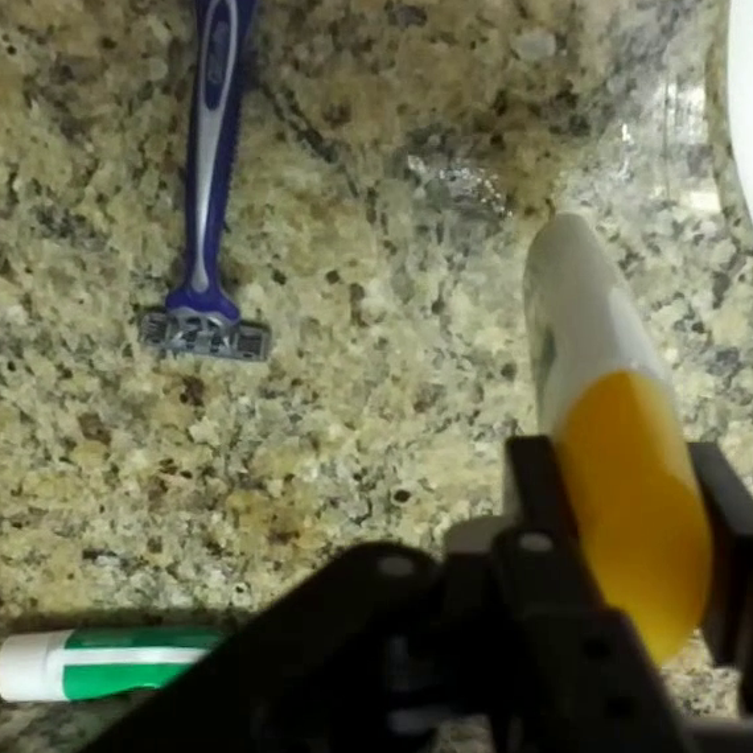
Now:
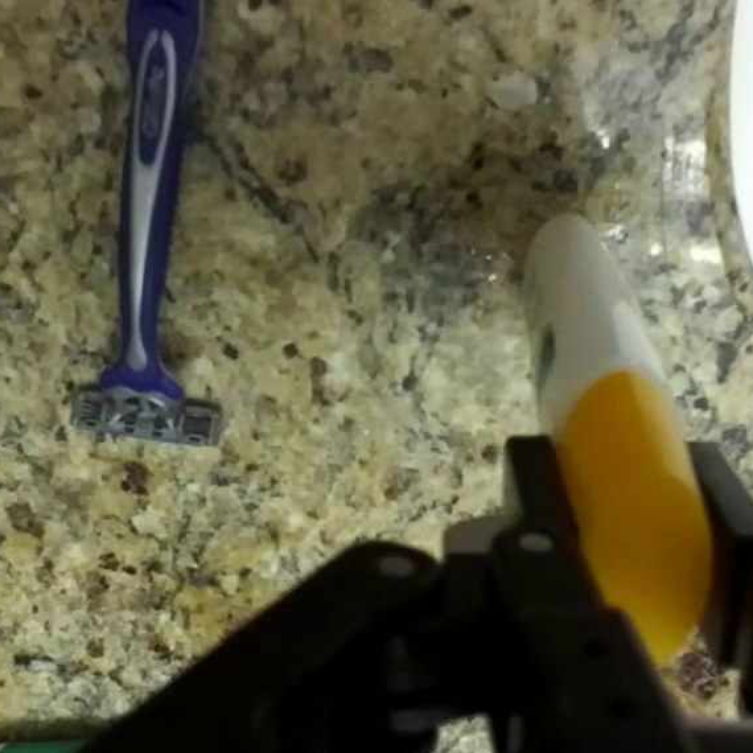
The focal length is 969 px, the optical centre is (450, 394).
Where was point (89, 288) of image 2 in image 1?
[154, 220]
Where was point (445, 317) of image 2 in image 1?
[471, 248]
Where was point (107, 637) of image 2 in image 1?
[165, 535]
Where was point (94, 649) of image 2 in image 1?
[153, 545]
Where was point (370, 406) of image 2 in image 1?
[402, 328]
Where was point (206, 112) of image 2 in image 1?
[261, 62]
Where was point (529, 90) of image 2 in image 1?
[548, 43]
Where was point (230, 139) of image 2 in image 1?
[282, 86]
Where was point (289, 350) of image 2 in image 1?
[331, 277]
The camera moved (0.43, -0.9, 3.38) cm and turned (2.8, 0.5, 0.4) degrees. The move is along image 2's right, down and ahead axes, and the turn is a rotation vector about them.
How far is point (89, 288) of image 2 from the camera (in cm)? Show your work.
In image 1: (154, 220)
Lens distortion: small
With the camera's turn undone = (154, 220) rotated by (-2.8, -0.5, -0.4) degrees = (146, 270)
Parallax in x = 146 - 89 = 57 px
Pixels from centre = 146 - 450 = -304 px
Depth = (focal length * move right - pixels from centre * move ahead) / parallax = (969 * 0.43 - (-304) * 3.38) / 57 = (416.67 - (-1027.52)) / 57 = 1444.19 / 57 = 25.3 cm
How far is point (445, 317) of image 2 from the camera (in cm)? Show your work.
In image 1: (471, 248)
Lens distortion: small
With the camera's turn undone = (471, 248) rotated by (-2.8, -0.5, -0.4) degrees = (462, 296)
Parallax in y = 296 - 317 = -21 px
Pixels from centre = 296 - 394 = -98 px
Depth = (focal length * move down - pixels from centre * move ahead) / parallax = (969 * (-0.9) - (-98) * 3.38) / (-21) = (-872.1 - (-331.24)) / (-21) = -540.86 / (-21) = 25.8 cm
